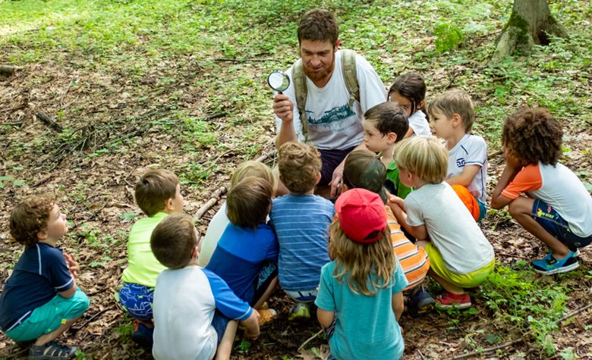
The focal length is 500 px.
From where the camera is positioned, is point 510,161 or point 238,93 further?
point 238,93

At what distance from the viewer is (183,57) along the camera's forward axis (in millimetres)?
9625

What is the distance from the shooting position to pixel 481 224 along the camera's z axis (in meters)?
4.83

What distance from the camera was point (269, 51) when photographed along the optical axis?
30.7ft

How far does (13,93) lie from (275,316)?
7354 millimetres

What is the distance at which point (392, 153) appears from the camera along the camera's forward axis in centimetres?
449

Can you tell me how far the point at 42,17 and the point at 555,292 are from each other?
44.1 ft

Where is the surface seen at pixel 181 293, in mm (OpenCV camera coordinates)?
(-737, 730, 3201)

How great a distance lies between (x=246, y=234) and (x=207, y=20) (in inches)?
347

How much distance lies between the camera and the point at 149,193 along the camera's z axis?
3932mm

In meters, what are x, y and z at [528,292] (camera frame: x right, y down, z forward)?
(1.76, 0.86, 3.79)

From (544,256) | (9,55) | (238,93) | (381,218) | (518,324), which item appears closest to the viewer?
(381,218)

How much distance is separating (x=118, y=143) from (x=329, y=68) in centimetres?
368

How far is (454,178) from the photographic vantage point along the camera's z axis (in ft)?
14.2

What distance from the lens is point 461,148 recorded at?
432cm

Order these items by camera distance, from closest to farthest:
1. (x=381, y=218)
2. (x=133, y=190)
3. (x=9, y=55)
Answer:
(x=381, y=218)
(x=133, y=190)
(x=9, y=55)

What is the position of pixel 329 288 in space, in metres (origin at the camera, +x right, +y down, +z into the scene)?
(0.20, 0.66, 3.04)

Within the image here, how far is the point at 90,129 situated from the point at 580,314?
21.6 feet

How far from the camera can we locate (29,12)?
44.8 feet

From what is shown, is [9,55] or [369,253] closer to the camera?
[369,253]

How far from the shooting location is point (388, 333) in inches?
120

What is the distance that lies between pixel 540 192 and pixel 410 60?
462 cm

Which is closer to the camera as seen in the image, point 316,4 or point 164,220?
point 164,220
